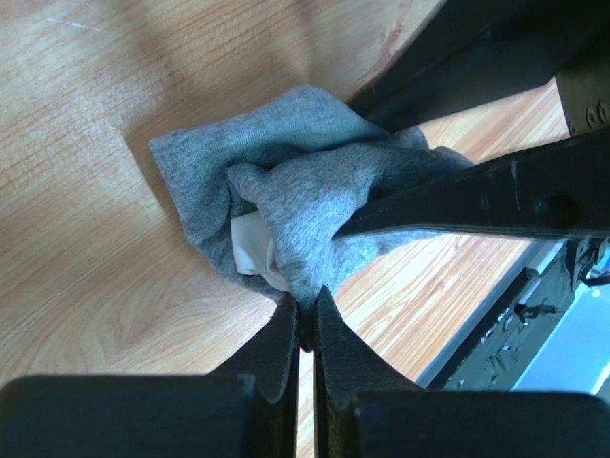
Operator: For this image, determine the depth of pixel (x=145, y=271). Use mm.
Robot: About 134 millimeters.
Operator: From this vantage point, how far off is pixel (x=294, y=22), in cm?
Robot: About 14.0 centimeters from the camera.
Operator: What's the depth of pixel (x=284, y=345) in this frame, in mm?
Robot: Approximately 93 millimeters.
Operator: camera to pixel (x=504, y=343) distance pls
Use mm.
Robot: I'd say 365 millimeters.
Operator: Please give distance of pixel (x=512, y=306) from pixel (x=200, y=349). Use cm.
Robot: Estimated: 28.3 centimeters.
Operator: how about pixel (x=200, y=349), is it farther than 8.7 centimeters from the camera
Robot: Yep
